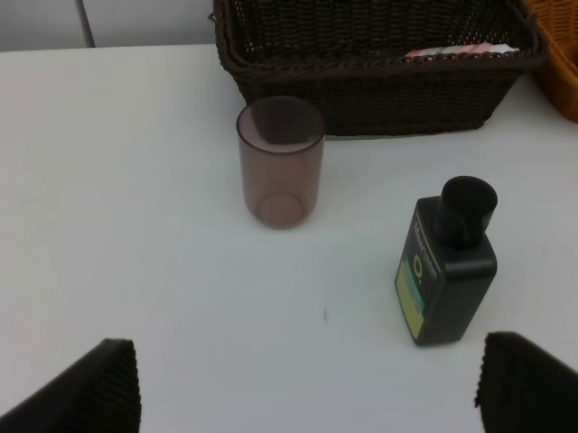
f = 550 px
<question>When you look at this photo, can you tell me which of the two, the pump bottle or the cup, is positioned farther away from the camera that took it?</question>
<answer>The cup</answer>
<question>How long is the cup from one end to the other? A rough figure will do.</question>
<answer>109 millimeters</answer>
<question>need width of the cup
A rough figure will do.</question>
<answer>63 millimeters</answer>
